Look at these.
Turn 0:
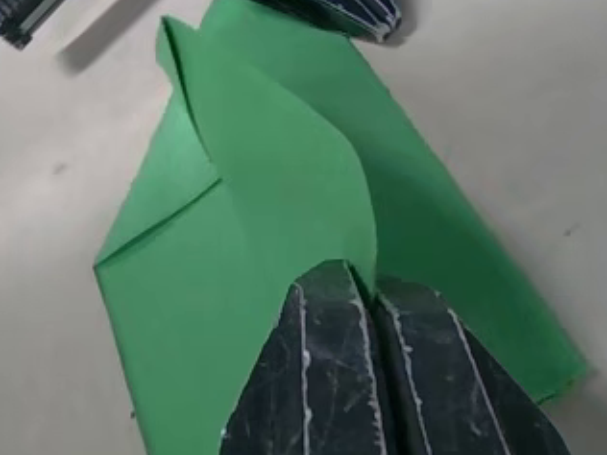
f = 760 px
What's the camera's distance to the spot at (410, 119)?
0.137 m

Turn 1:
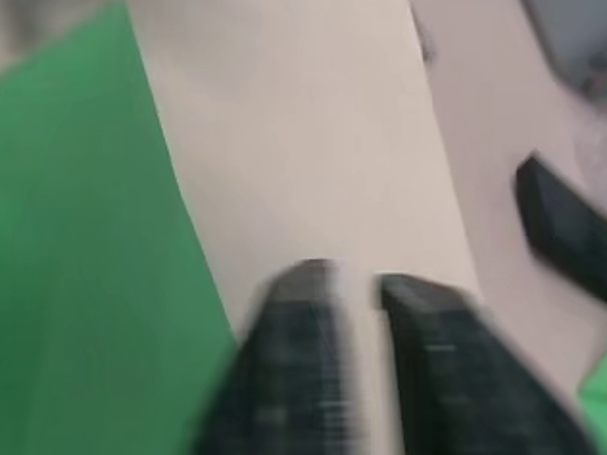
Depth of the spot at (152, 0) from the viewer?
0.230 m

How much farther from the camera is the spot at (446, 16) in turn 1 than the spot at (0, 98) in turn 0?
0.207 m

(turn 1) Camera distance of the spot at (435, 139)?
0.321 m

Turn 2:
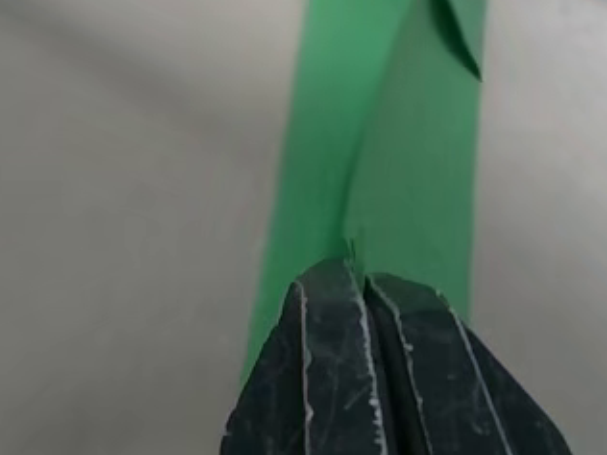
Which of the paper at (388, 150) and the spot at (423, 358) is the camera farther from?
the paper at (388, 150)

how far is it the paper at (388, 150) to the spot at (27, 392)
0.067 m

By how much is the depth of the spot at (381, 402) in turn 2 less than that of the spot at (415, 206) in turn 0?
0.060 m

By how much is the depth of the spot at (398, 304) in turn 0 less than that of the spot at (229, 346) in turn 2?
0.021 m

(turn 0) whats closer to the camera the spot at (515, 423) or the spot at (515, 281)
the spot at (515, 423)

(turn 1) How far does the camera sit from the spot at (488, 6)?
0.464 m

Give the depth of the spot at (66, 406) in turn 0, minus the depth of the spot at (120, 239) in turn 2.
0.042 m

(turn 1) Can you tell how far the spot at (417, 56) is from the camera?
0.349 m

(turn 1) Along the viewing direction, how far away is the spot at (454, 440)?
0.065 m

